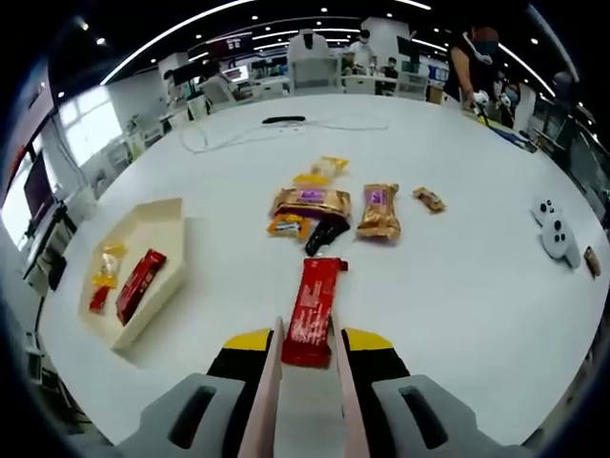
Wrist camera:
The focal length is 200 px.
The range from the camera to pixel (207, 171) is 32.4 cm.
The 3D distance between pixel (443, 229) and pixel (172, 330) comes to 29.0 cm.
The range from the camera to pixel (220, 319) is 14.5 cm.
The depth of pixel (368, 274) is 16.2 cm.
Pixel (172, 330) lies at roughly 13.6 cm from the camera.
